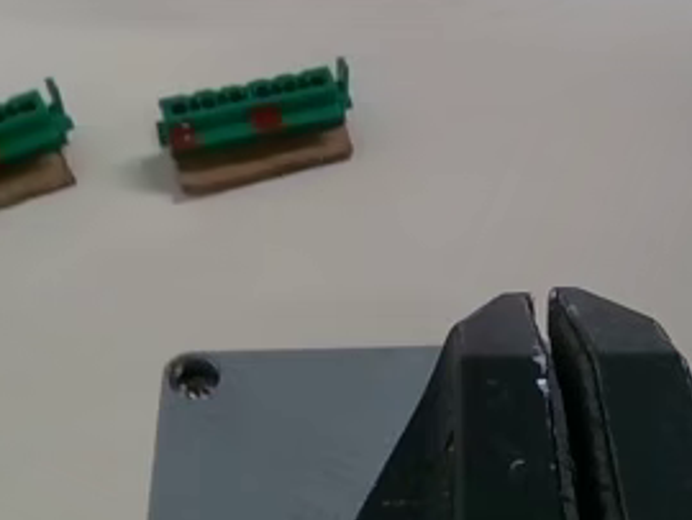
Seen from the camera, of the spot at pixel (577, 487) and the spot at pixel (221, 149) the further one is the spot at pixel (221, 149).
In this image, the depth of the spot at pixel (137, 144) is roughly 9.9 inches.
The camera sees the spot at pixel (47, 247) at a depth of 9.2 inches.
